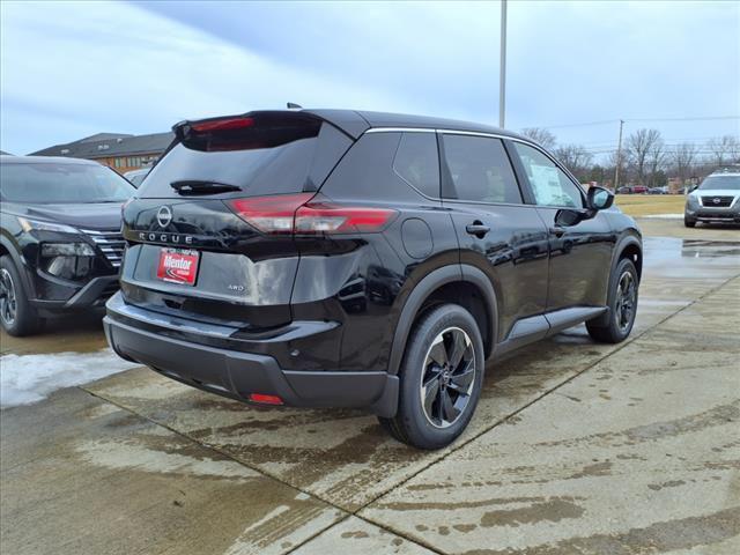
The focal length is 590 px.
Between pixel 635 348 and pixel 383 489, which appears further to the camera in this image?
pixel 635 348

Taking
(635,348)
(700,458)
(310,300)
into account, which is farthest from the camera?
(635,348)

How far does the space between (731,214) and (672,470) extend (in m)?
17.1

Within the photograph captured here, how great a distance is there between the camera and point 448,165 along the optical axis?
133 inches

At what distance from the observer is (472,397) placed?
3377 millimetres

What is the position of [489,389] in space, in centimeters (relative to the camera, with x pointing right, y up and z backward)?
(83, -78, -413)

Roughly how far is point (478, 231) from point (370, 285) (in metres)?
0.91

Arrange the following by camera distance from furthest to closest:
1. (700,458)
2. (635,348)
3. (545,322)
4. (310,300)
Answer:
(635,348)
(545,322)
(700,458)
(310,300)

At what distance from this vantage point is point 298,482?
2914 mm

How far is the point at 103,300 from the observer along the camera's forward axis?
5289 millimetres

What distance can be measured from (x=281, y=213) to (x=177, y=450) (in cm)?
162

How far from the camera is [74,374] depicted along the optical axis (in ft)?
15.3

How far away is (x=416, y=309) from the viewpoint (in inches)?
114

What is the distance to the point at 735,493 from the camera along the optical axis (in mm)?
2730

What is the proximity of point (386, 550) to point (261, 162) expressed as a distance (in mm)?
1786

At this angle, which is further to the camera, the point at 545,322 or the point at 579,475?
the point at 545,322

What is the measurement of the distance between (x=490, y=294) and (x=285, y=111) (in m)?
1.53

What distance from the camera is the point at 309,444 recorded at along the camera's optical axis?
3346mm

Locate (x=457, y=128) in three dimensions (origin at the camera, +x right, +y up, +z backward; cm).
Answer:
(52, 89, -357)

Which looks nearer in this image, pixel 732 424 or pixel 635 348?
pixel 732 424

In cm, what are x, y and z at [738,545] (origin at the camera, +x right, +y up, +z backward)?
(145, -106, -234)

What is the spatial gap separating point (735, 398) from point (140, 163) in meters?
76.4

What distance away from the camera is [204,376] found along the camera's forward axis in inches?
109
